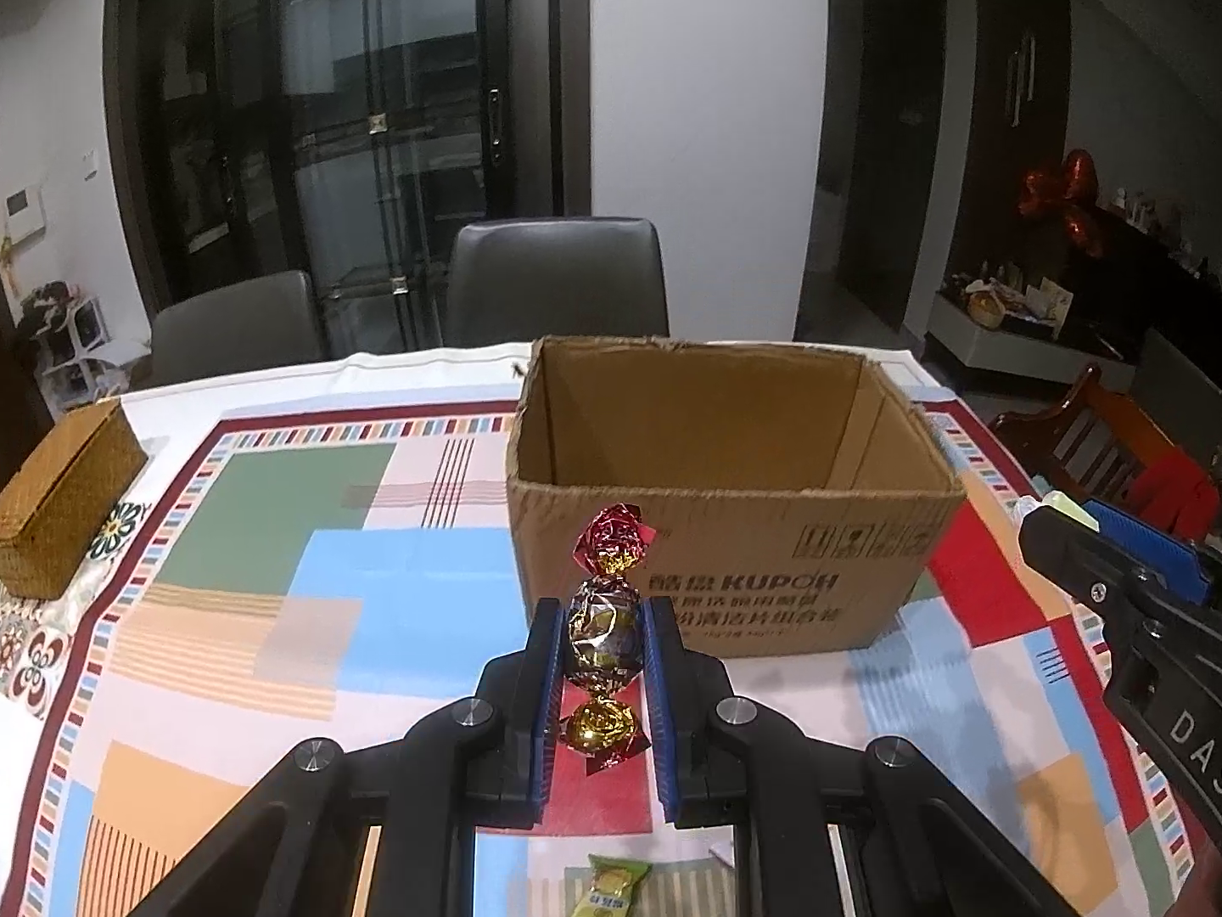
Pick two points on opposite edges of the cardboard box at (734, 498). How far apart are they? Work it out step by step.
Real size ≈ 20.3 cm
Edges: (729, 656), (740, 345)
Apparent size = √((740 − 729)² + (656 − 345)²) = 311 px
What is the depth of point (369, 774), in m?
0.063
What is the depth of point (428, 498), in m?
0.445
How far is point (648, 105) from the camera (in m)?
1.033
